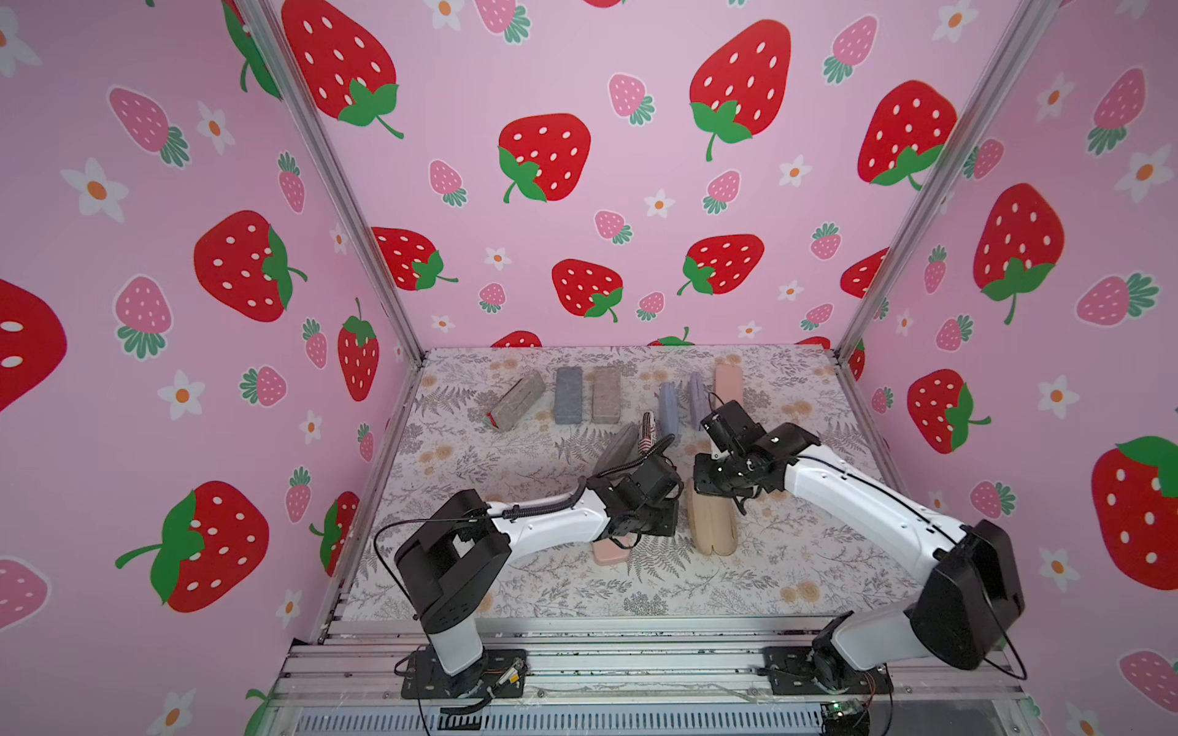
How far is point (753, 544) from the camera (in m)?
0.898
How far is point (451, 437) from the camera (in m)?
1.062
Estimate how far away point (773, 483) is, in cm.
59.5
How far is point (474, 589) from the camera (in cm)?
46.1
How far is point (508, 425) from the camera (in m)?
1.047
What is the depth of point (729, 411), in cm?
66.7
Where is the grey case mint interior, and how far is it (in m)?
(605, 397), 1.105 m
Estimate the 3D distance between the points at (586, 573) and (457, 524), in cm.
45.3
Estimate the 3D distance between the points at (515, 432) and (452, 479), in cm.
17.6
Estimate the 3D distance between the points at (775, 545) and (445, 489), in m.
0.702
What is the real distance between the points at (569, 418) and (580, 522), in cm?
51.3
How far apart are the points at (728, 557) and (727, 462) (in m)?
0.264
